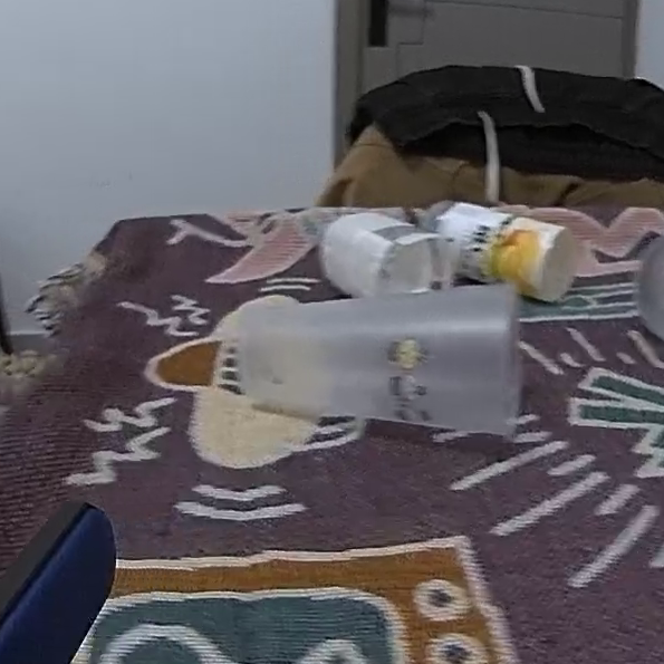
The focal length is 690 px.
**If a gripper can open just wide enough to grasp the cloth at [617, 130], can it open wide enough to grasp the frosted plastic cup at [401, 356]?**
Yes

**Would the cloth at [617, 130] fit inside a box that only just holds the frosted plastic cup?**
No

